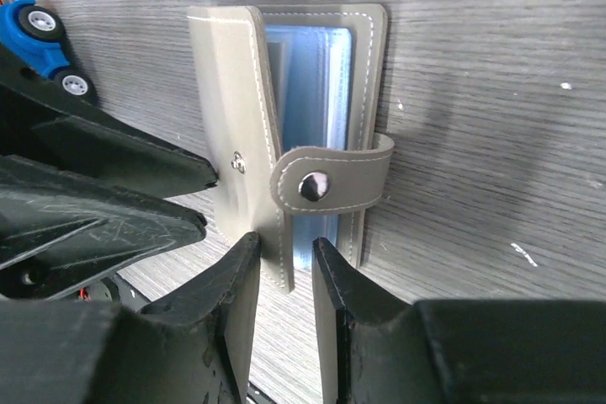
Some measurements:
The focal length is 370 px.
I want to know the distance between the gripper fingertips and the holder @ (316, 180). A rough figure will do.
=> 5 centimeters
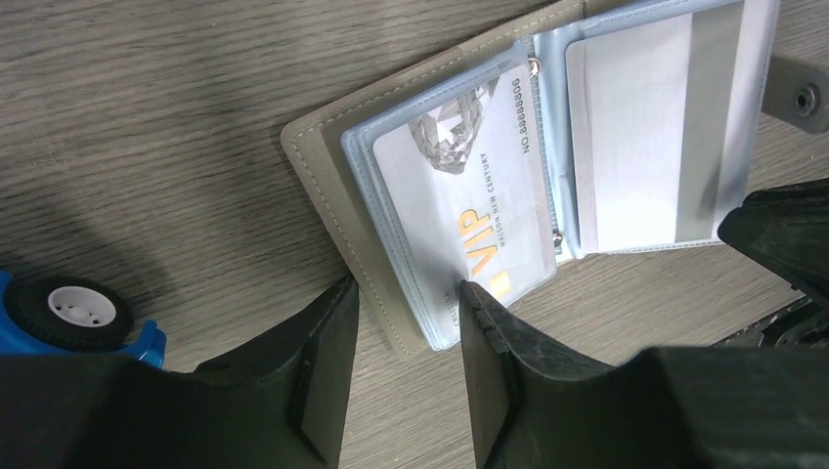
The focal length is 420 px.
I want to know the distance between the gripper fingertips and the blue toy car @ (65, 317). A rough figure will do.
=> 9 centimeters
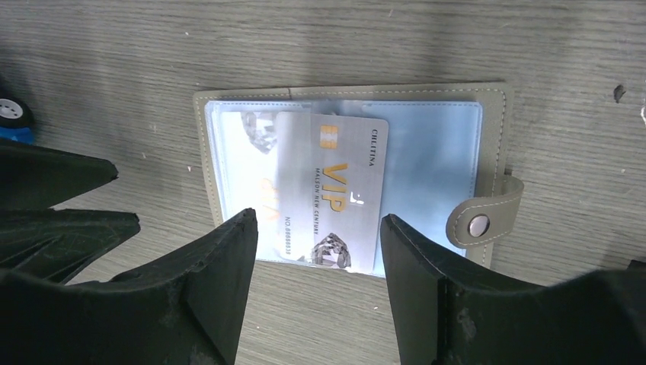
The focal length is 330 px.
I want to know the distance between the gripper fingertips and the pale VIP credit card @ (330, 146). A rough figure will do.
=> 4 centimeters
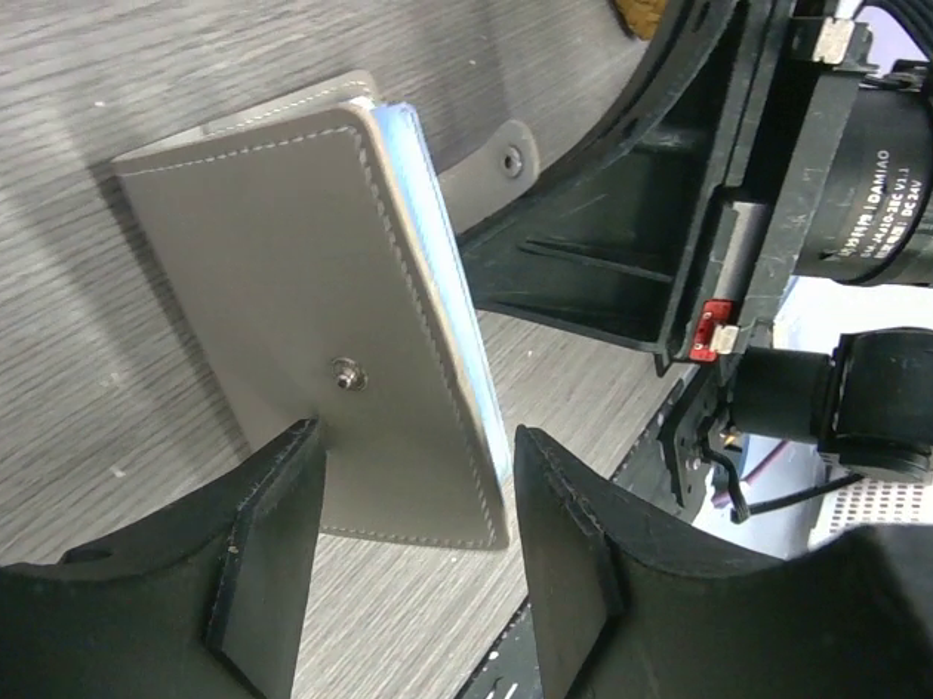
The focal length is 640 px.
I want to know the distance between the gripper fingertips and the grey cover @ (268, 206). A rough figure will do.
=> 6 centimeters
